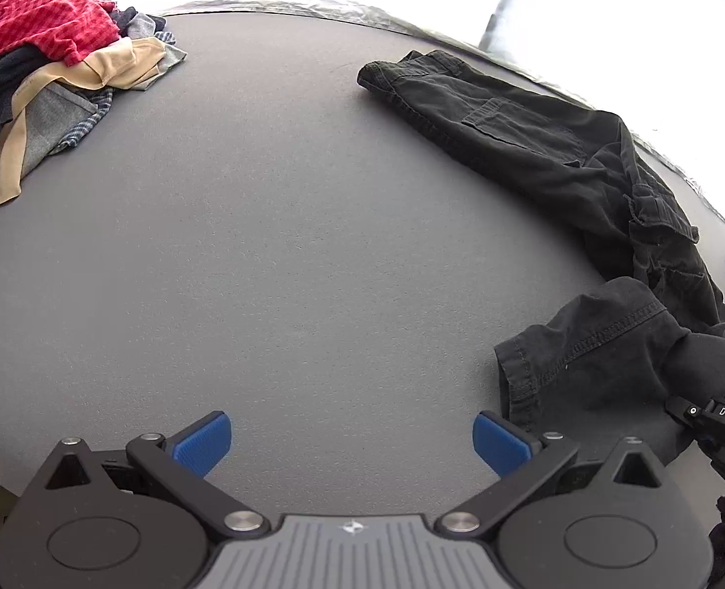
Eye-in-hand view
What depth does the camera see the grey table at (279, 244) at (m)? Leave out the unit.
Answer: 0.268
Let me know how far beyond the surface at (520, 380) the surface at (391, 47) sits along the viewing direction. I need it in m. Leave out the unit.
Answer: 0.227
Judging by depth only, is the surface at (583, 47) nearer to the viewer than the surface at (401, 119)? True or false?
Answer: False
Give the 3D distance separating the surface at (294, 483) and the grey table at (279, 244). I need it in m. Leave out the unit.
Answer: 0.169
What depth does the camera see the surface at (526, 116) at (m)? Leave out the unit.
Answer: 0.374
